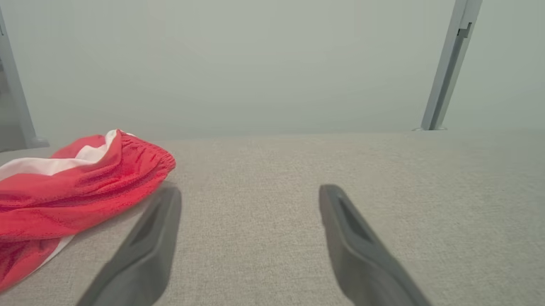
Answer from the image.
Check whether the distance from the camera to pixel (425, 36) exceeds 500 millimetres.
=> yes
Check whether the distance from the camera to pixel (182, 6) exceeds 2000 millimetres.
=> no
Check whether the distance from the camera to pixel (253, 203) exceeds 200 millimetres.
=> yes
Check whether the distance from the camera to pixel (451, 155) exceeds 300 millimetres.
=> yes
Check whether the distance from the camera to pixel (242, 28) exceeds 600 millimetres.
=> yes
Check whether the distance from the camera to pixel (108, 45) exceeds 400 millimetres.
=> yes
